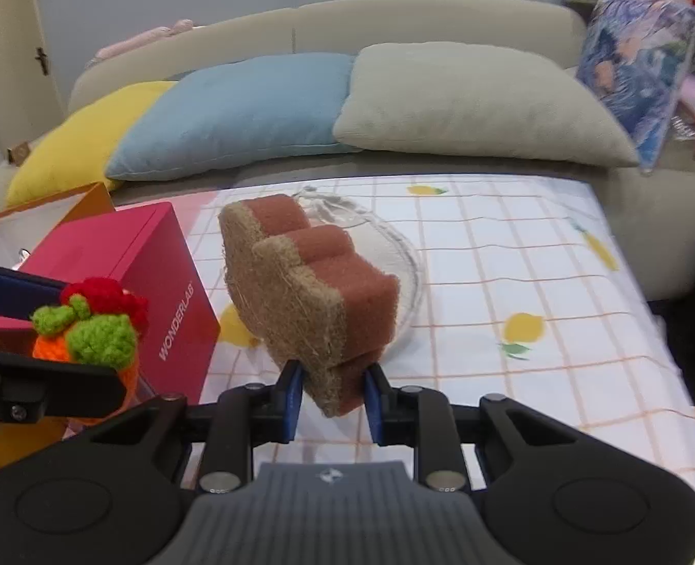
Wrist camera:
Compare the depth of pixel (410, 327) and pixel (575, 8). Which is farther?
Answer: pixel (575, 8)
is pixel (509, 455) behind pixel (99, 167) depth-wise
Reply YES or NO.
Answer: NO
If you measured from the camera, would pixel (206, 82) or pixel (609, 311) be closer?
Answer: pixel (609, 311)
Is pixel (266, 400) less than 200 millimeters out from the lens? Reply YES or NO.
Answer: YES
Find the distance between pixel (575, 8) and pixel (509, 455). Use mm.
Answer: 1507
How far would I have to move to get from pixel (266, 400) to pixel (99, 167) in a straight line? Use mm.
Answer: 674
